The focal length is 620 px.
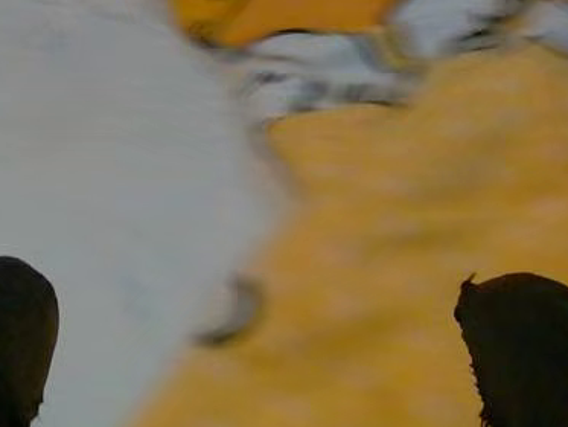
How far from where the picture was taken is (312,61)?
41.4cm

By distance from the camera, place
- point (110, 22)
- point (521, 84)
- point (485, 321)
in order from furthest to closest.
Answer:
point (110, 22), point (521, 84), point (485, 321)

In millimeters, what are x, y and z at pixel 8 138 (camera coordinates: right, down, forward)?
(-179, -49, 387)

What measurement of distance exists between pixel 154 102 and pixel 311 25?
0.123m

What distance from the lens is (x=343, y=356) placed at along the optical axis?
24.3 centimetres

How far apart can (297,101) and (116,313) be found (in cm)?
17.9

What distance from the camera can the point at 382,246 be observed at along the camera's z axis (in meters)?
0.269

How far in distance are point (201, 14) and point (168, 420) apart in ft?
1.153

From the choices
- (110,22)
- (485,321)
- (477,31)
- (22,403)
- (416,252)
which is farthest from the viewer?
(110,22)

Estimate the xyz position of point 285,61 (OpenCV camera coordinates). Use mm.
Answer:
(0, -101, 420)

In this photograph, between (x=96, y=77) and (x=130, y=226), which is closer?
(x=130, y=226)

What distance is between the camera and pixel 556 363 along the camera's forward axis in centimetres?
8.0

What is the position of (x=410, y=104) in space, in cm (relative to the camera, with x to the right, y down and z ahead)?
(6.5, -5.6, 33.6)

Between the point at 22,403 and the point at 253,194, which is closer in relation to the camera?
the point at 22,403

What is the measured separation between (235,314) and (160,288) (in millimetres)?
54

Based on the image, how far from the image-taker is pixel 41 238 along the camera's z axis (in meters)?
0.321

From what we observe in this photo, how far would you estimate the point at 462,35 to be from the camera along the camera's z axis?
41.0cm

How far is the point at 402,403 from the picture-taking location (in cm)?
23.1

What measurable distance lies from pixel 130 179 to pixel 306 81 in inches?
5.08

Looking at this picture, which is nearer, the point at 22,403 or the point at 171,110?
the point at 22,403

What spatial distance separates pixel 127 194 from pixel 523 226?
0.206 metres

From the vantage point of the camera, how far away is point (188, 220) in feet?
1.101

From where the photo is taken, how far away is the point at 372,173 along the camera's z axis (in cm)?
29.9
